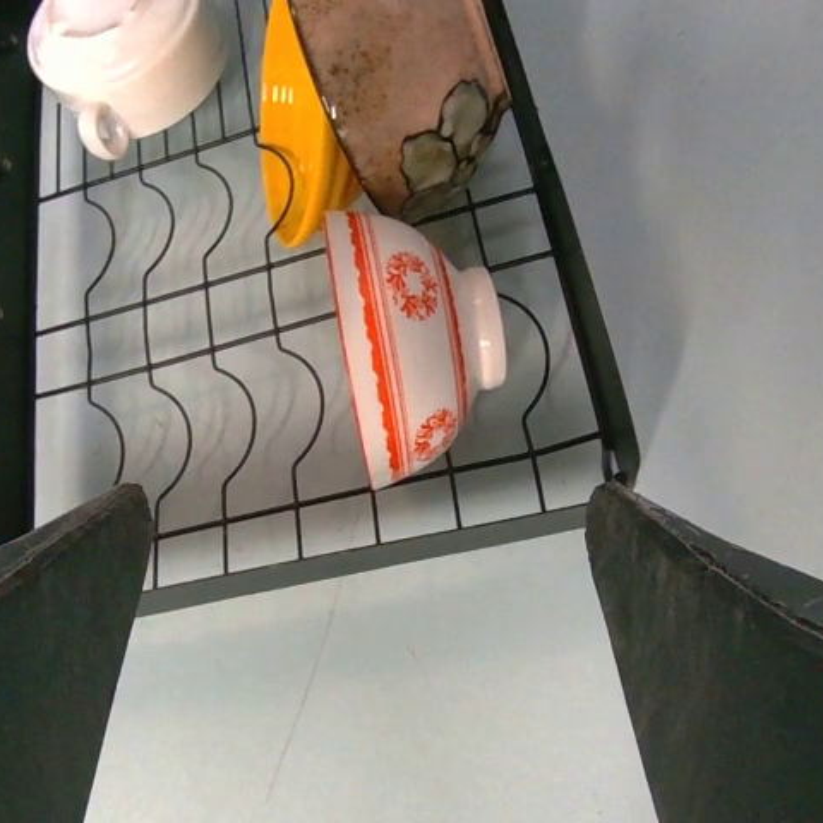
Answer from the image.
Is the rack @ (177,372) within a radius of 18 centimetres around the gripper fingertips? no
How far is it, along the gripper's heading, from the fingertips to the red-patterned bowl @ (419,321)? Round it. Say it as you would aloud. eleven centimetres
Relative to the TCP, is the brown bowl @ (405,64) off to the right? yes
What is the projected distance from the fingertips to the white two-handled cup along the approach direction? Round it. Say it as you would aloud. thirty centimetres
